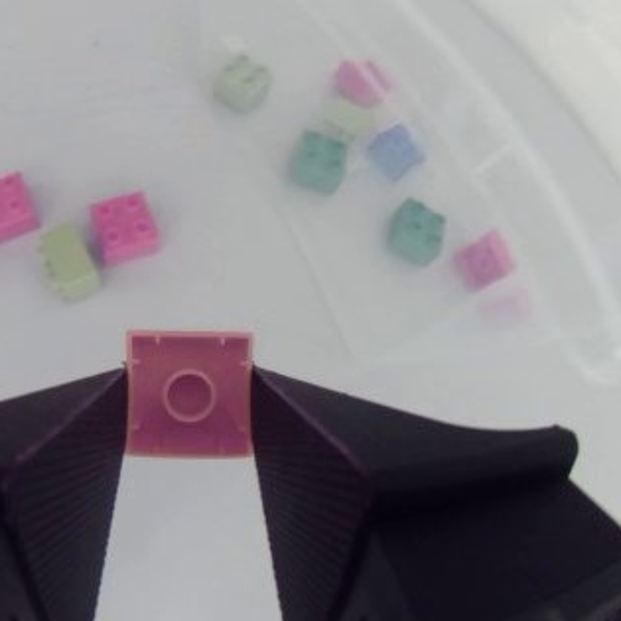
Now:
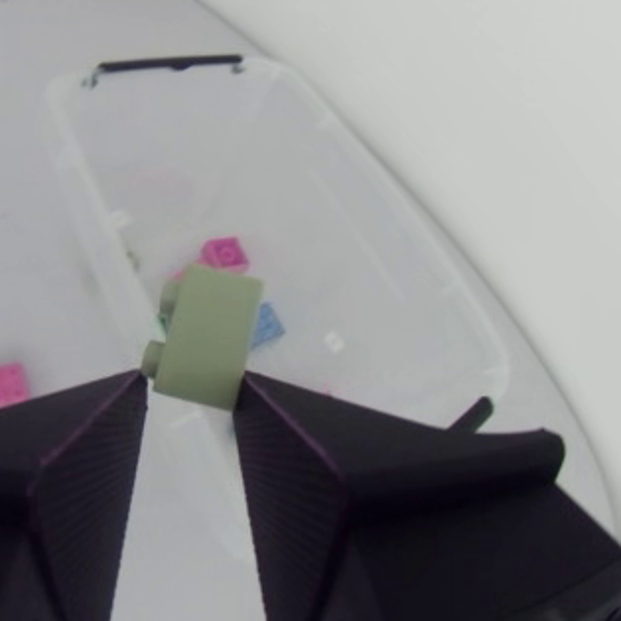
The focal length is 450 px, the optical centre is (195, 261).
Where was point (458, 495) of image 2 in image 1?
on the gripper
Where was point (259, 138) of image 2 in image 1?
out of view
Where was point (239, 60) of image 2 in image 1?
out of view
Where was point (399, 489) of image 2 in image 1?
on the gripper
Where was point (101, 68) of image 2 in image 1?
out of view
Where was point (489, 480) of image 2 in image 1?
on the gripper
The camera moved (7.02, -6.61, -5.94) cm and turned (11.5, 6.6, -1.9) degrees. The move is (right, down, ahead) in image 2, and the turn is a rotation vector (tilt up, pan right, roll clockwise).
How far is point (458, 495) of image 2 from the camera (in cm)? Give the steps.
In image 1: it moves with the camera, so can't triangulate
Depth ≈ 3.9 cm
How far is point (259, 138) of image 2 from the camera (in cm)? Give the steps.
In image 1: out of view, so can't triangulate
Depth ≈ 35.2 cm
